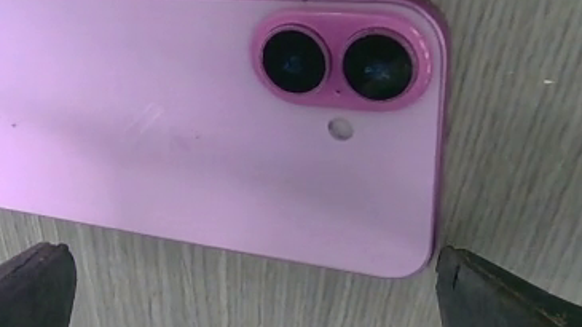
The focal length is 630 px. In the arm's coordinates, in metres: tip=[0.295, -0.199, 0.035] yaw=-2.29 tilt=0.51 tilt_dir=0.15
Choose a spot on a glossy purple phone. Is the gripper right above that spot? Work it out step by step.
Glossy purple phone: at (244, 120)
Where the gripper would land: (282, 217)
Error right in the picture ≈ -0.010 m
Error up in the picture ≈ 0.028 m
Picture right, in the arm's axes = (cos(yaw), sin(yaw)) = (cos(-2.29), sin(-2.29)) = (-0.659, -0.752)
Picture up, in the arm's axes = (-sin(yaw), cos(yaw)) = (0.752, -0.659)
Move = error right × picture right + error up × picture up = -0.010 × (-0.659, -0.752) + 0.028 × (0.752, -0.659) = (0.028, -0.011) m
Target = tip + move = (0.295, -0.199) + (0.028, -0.011) = (0.323, -0.210) m
Length of the move = √(0.028² + (-0.011)²) = 0.030 m
Lined up (within 0.02 m)? 0.030 ≥ 0.02, so no
